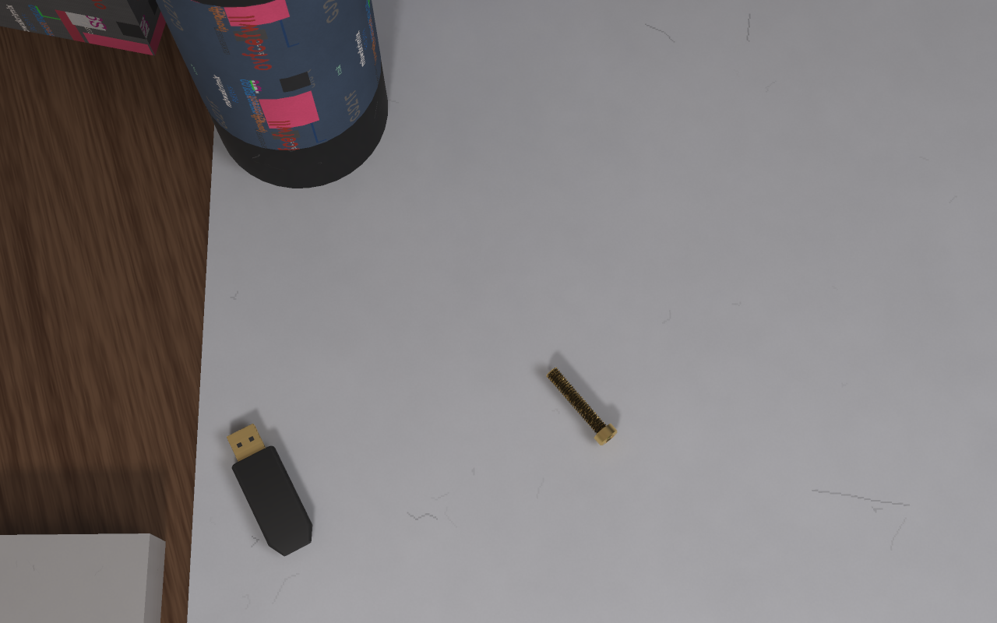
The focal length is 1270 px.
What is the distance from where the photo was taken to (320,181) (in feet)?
1.803

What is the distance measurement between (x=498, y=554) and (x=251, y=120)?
196 mm

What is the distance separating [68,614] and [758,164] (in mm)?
338

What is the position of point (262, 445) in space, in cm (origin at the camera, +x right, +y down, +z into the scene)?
(-9.5, 5.4, 51.3)

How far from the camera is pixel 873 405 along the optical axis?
52.7 centimetres

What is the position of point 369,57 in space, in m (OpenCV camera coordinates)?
(-0.050, -0.099, 0.496)

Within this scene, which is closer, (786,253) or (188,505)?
(188,505)

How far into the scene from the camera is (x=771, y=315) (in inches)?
21.18

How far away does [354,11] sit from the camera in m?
0.454

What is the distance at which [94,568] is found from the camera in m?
0.481

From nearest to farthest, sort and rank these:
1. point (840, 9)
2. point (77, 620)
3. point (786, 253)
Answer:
point (77, 620) → point (786, 253) → point (840, 9)

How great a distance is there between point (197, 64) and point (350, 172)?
0.107 meters

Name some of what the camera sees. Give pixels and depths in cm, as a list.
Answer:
- bolt [583, 407]: 51.8 cm

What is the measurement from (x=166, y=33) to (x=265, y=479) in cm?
21.3

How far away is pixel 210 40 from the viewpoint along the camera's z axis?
0.434 metres

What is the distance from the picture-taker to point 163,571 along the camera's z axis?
0.504 m

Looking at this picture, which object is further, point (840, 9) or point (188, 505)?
point (840, 9)

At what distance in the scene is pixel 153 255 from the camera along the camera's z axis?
21.44 inches
